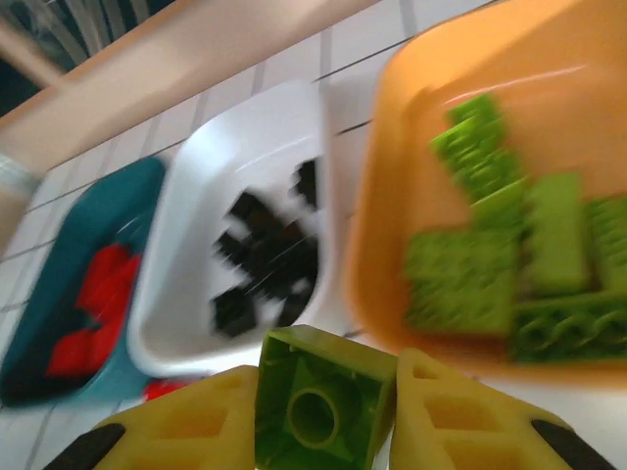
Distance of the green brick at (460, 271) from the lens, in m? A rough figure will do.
The camera is 0.22 m from the green brick at (460, 271).

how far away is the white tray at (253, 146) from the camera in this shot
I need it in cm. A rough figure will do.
The depth is 39 cm.

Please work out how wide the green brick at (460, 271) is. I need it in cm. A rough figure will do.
I'd put it at 6 cm.

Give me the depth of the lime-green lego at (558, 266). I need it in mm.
Around 188 mm.

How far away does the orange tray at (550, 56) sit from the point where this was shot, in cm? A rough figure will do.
I'd estimate 27 cm.

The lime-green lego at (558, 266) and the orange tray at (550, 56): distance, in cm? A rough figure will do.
17 cm

